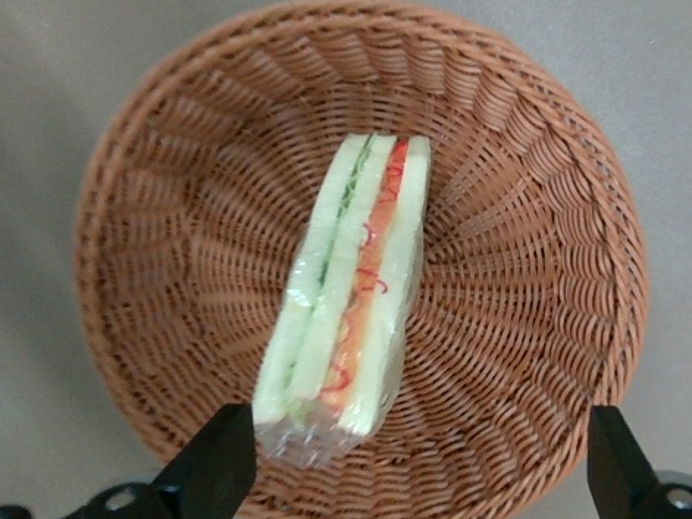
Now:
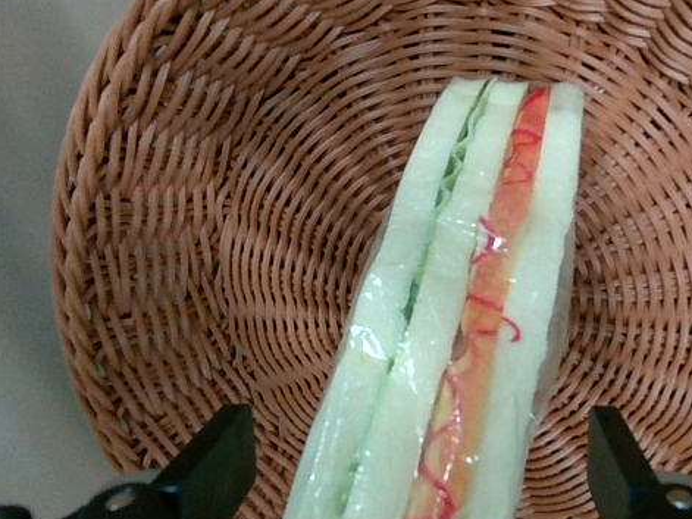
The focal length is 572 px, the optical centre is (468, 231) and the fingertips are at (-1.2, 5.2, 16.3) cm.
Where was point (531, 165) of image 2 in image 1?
[396, 189]
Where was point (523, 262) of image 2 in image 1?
[389, 247]
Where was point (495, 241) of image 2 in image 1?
[372, 237]
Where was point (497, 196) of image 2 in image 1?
[374, 209]
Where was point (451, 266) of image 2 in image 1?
[347, 253]
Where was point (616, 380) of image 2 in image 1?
[470, 326]
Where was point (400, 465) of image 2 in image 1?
[319, 360]
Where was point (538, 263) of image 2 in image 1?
[398, 248]
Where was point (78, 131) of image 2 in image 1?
[94, 177]
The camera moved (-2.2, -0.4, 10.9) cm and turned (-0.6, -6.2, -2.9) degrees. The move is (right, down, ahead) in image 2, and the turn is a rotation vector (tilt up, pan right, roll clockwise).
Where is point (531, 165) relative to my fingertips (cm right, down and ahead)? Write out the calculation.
Same point in image 1: (396, 189)
Lens distortion: small
Corrected for the turn = (396, 189) rotated by (0.6, 6.2, 2.9) degrees = (461, 181)
Shift in x = 461 - 531 = -70 px
Pixels from centre = 461 - 468 = -7 px
Depth = (focal length · move right - pixels from centre · move ahead) / shift = (572 · (-2.2) - (-7) · 10.9) / (-70) = (-1258.4 - (-76.3)) / (-70) = -1182.1 / (-70) = 16.9 cm
Right of the camera = (x - centre x) · depth / focal length = (531 - 468) · 16.9 / 572 = 1.9 cm
Down from the camera = (y - centre y) · depth / focal length = (165 - 231) · 16.9 / 572 = -1.9 cm
Offset = (right, down, depth) - fingertips = (1.9, -1.9, 16.9) - (-1.2, 5.2, 16.3) = (3.1, -7.1, 0.6) cm
Between the fingers? no
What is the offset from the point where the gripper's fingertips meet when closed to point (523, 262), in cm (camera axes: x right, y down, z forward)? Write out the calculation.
Same point in image 1: (389, 247)
Lens distortion: small
Corrected for the turn = (389, 247) rotated by (0.6, 6.2, 2.9) degrees = (451, 238)
Shift in x = 451 - 523 = -72 px
Pixels from centre = 451 - 468 = -17 px
Depth = (focal length · move right - pixels from centre · move ahead) / shift = (572 · (-2.2) - (-17) · 10.9) / (-72) = (-1258.4 - (-185.3)) / (-72) = -1073.1 / (-72) = 14.9 cm
Right of the camera = (x - centre x) · depth / focal length = (523 - 468) · 14.9 / 572 = 1.4 cm
Down from the camera = (y - centre y) · depth / focal length = (262 - 231) · 14.9 / 572 = 0.8 cm
Offset = (right, down, depth) - fingertips = (1.4, 0.8, 14.9) - (-1.2, 5.2, 16.3) = (2.6, -4.4, -1.4) cm
Between the fingers? no
